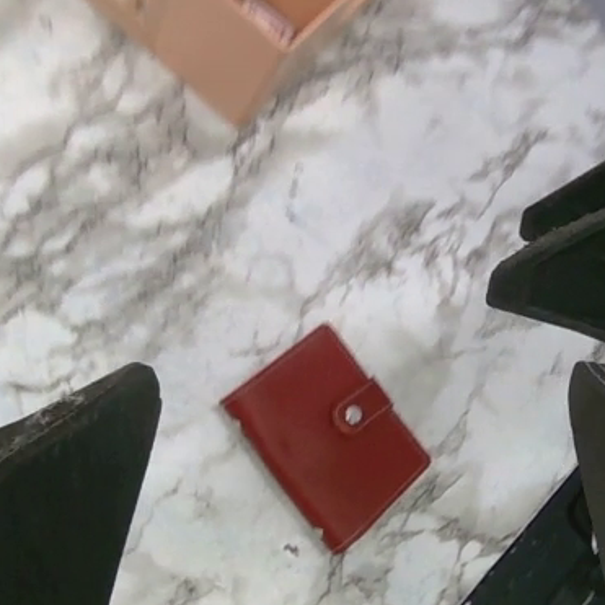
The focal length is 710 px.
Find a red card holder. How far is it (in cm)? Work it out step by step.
Position in the image: (344, 455)
Edges: (274, 362), (385, 509)
Apparent size = √((385 − 274)² + (509 − 362)²) = 184 px
Physical size ≈ 10.3 cm
Distance from the camera = focal length × physical size ÷ apparent size = 710 × 10.3 ÷ 184 = 39.7 cm
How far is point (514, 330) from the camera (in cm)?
49.9
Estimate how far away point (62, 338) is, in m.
0.356
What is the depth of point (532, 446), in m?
0.476
